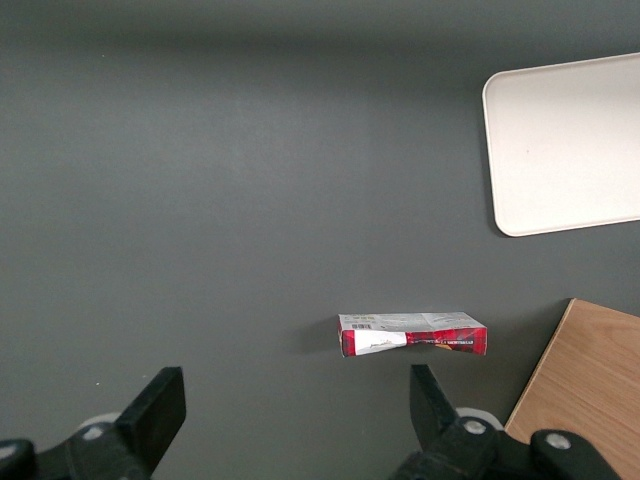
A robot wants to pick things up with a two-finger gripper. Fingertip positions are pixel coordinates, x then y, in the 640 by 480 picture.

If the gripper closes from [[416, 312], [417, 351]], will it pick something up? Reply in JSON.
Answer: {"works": true}

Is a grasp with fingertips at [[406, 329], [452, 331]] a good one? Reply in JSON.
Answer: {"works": false, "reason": "too_narrow"}

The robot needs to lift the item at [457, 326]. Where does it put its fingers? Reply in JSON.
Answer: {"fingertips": [[405, 313], [411, 348]]}

